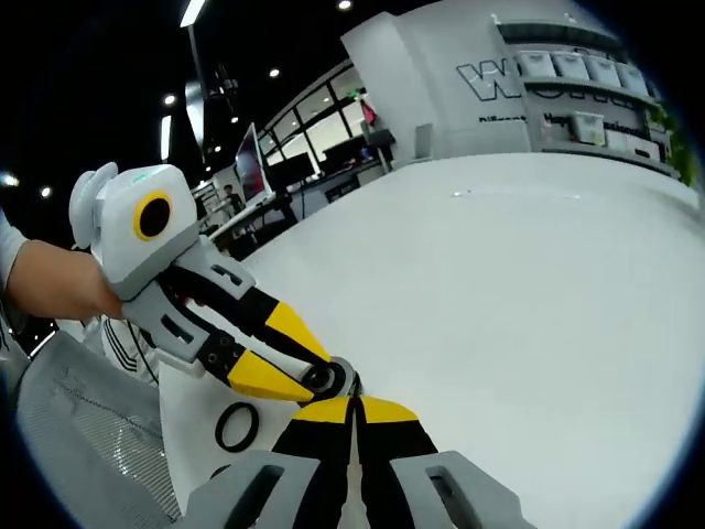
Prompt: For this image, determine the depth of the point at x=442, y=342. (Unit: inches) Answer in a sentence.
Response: The distance between the lens and the point at x=442, y=342 is 5.9 inches.

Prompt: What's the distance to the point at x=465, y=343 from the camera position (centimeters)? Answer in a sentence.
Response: The z-distance from the camera to the point at x=465, y=343 is 14.0 centimeters.

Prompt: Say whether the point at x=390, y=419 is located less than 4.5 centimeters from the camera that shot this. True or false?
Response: False

